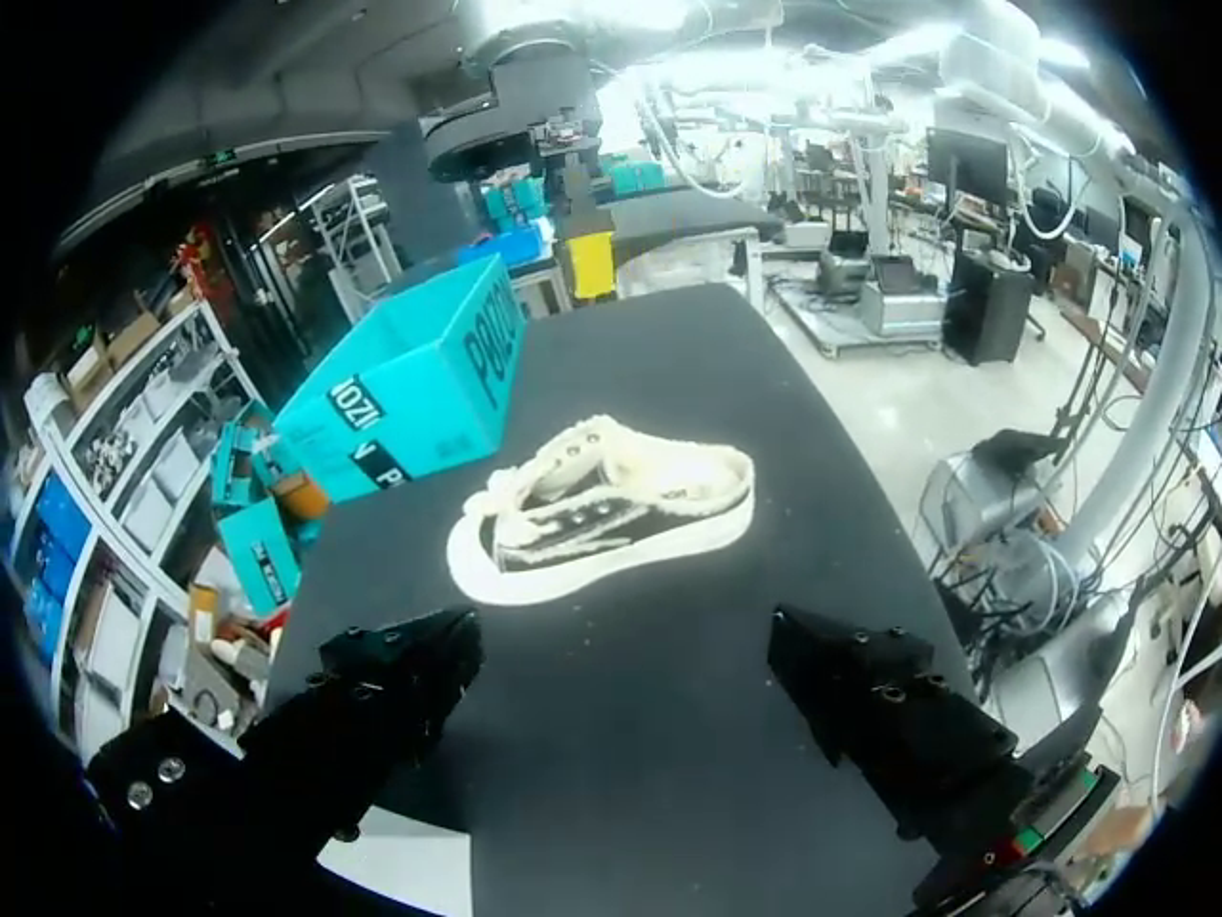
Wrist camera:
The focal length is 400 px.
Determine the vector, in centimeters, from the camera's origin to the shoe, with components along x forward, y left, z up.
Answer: (25.0, 0.6, -1.6)
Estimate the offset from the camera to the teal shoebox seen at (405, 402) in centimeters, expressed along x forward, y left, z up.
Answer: (39.0, 23.7, 7.6)
